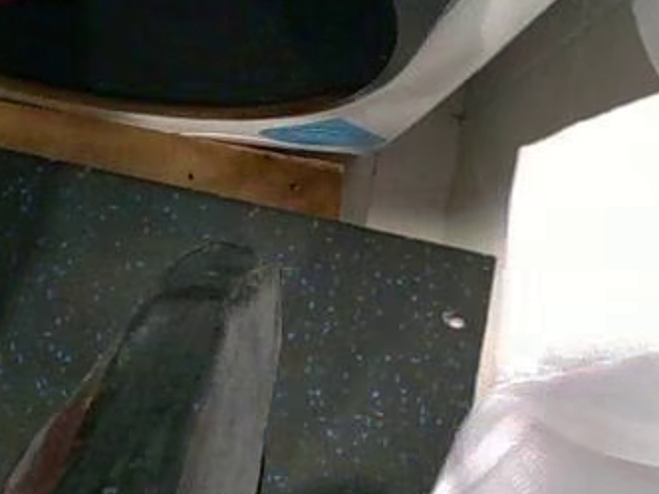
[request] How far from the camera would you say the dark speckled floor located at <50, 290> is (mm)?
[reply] 653 millimetres
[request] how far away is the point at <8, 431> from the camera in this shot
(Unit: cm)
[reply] 64.5 centimetres
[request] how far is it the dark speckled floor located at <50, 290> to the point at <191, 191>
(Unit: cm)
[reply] 13.8 centimetres
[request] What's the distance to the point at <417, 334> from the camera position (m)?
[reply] 0.683 metres
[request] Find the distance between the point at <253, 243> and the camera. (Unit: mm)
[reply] 673 millimetres
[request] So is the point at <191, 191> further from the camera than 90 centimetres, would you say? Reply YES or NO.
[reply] NO
